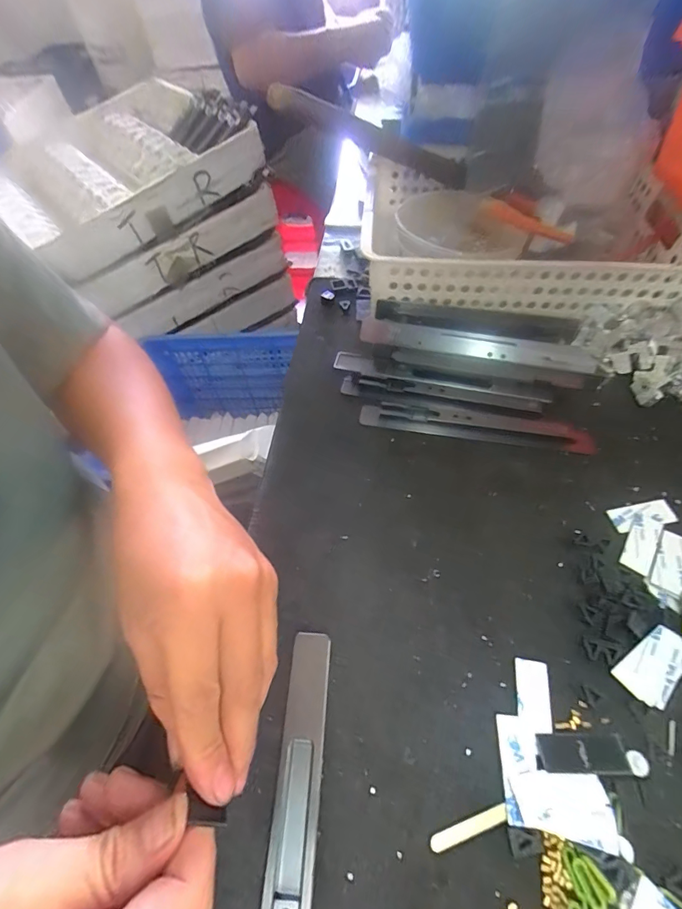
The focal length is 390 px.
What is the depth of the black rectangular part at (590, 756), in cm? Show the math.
Edges: (537, 752), (626, 755)
True span ≈ 5.3 cm
Apparent span = sqrt((626 - 537)^2 + (755 - 752)^2) = 89 px
Depth = focal length * true span / apparent span = 390 * 5.3 / 89 = 23.2 cm
